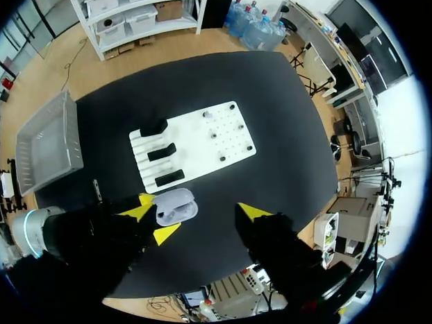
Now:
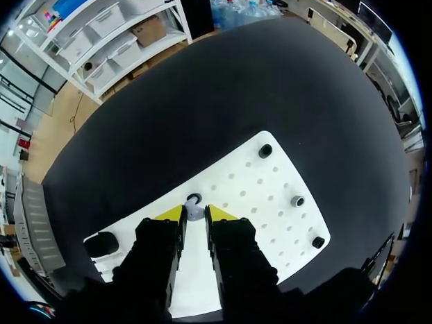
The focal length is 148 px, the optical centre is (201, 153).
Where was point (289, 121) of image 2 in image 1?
[245, 101]
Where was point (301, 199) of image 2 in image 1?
[242, 126]
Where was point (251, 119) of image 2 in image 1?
[230, 96]
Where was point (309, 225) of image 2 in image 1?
[245, 139]
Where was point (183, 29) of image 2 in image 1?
[197, 19]
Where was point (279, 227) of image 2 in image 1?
[233, 134]
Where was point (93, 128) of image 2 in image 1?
[150, 75]
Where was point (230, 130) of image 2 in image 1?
[221, 97]
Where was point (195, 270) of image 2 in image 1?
[198, 145]
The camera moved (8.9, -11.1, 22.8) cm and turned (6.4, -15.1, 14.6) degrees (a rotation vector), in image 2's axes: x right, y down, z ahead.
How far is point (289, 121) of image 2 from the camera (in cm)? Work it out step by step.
In image 1: (245, 101)
Lens distortion: too large to triangulate
Estimated depth: about 14.4 cm
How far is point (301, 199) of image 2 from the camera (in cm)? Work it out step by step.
In image 1: (242, 126)
Lens distortion: too large to triangulate
Estimated depth: about 11.1 cm
